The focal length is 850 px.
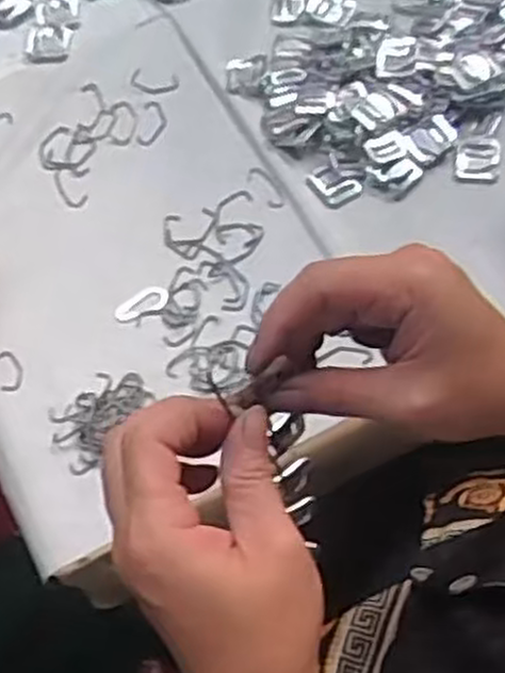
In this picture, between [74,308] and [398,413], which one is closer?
[398,413]

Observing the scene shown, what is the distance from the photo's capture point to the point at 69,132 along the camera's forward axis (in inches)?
27.09

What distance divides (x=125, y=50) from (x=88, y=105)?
0.062 meters

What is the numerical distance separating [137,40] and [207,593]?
564 millimetres

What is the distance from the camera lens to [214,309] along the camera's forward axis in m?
0.595

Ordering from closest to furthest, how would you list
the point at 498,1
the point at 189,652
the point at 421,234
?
1. the point at 189,652
2. the point at 421,234
3. the point at 498,1

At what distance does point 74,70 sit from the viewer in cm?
72.1

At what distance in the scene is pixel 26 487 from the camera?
544 mm

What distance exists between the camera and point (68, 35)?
0.743 metres

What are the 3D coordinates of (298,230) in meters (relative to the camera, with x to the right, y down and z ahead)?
(0.034, -0.074, 0.627)

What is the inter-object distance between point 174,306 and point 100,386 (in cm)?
7.7

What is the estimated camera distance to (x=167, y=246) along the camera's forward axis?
62.9cm

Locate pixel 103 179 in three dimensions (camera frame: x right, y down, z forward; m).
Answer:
(-0.110, -0.115, 0.661)

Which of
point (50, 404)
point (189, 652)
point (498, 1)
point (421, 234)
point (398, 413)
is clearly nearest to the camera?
point (189, 652)

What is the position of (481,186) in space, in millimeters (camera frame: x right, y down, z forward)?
(170, -109, 643)

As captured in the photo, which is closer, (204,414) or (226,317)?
(204,414)

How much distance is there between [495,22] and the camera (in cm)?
71.6

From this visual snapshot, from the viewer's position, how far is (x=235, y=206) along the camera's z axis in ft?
2.109

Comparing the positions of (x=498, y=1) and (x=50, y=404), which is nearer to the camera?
(x=50, y=404)

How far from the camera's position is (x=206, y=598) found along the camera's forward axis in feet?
0.917

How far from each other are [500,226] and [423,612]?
329 millimetres

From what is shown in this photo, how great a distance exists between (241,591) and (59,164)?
470 mm

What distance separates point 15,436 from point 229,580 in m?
0.319
